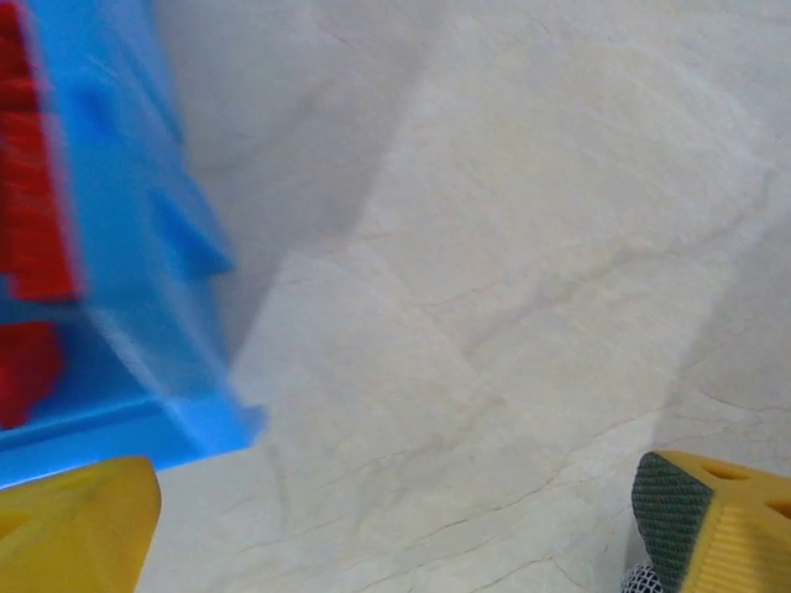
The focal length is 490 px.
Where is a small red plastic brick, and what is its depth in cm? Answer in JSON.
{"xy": [31, 355], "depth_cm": 15.4}
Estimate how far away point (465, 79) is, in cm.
21.1
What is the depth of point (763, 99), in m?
0.231
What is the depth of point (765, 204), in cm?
22.4
